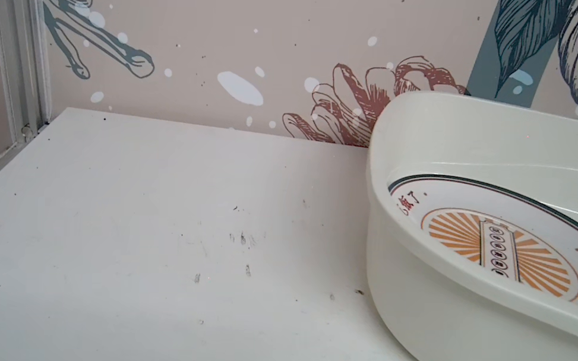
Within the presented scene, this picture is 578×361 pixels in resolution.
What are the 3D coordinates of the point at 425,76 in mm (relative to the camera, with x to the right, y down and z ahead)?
(161, -120, 540)

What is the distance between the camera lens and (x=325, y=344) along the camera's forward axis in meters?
0.264

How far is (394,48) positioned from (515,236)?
0.243 meters

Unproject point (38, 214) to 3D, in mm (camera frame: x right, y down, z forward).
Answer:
(-208, 26, 300)

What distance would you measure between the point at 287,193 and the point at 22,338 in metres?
0.261

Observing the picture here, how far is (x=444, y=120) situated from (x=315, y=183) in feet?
0.503

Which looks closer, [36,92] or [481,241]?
[481,241]

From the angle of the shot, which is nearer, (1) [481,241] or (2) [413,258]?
(2) [413,258]

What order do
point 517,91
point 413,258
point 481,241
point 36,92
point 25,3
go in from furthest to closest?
point 517,91 > point 36,92 > point 25,3 > point 481,241 > point 413,258

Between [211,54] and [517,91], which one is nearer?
[211,54]

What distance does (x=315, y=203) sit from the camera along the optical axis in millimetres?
405

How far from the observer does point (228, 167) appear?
43.3 centimetres

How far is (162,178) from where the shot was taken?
1.260 feet

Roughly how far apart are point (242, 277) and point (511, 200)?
0.273 metres

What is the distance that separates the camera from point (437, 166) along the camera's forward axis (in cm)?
48.3

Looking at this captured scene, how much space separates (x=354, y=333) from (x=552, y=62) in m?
0.444

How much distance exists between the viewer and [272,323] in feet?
0.874

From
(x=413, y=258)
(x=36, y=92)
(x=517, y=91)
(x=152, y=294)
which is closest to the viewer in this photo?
(x=413, y=258)

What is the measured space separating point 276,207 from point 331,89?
0.206 m

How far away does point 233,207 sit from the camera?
36.9cm

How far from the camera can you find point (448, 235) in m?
0.365

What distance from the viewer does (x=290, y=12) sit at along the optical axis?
0.485 meters

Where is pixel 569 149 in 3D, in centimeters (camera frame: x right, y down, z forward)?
(27.4, -2.9, 46.7)
